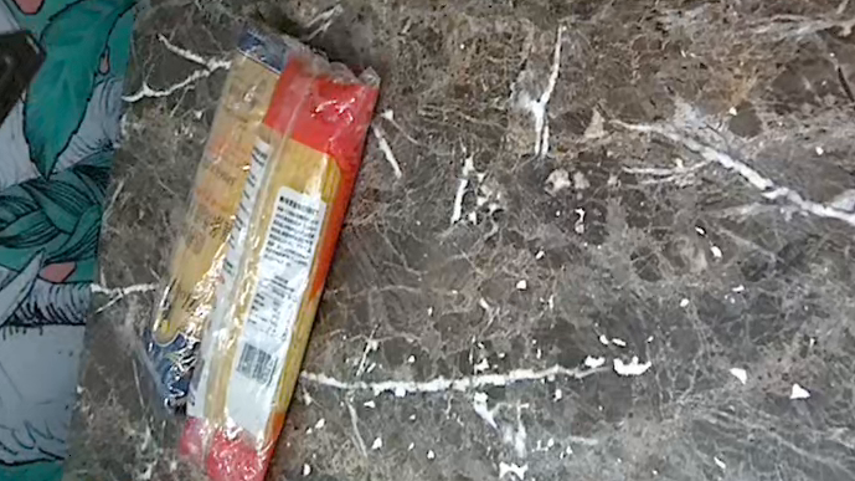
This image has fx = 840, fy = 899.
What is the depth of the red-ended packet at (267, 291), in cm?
54.3
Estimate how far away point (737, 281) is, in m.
0.400
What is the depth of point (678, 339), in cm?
41.4
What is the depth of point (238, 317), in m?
0.562
